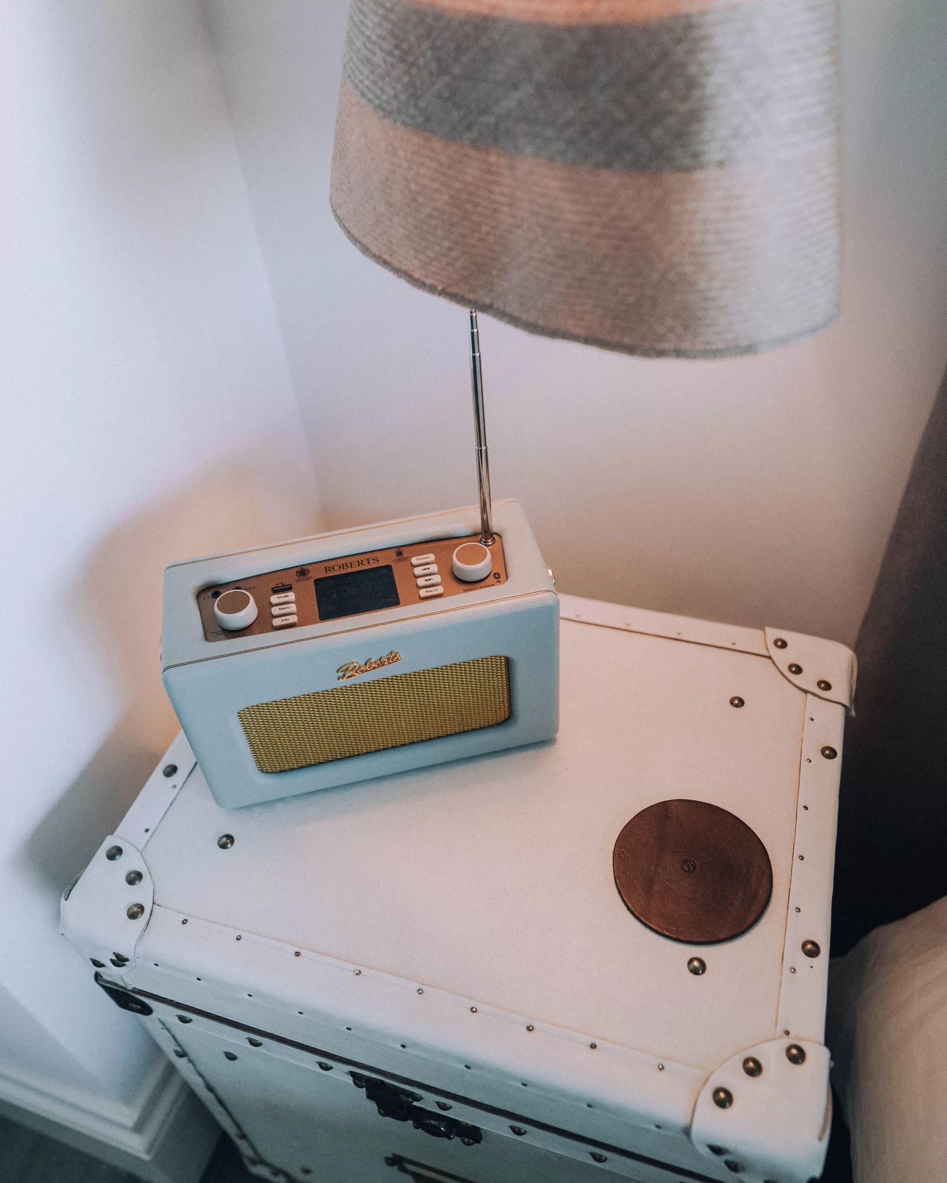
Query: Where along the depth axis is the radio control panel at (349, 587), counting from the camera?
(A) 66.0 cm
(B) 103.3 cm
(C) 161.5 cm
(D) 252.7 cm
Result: (A)
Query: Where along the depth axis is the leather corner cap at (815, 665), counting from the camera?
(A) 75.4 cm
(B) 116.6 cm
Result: (A)
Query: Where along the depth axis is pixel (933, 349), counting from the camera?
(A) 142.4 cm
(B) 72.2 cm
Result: (B)
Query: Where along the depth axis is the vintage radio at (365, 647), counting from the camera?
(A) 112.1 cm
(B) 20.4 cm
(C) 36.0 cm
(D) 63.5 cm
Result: (D)
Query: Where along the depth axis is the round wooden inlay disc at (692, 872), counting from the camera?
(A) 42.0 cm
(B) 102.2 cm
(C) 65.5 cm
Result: (C)
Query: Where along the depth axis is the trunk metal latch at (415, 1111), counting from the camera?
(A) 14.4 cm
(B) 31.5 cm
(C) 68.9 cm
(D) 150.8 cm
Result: (C)
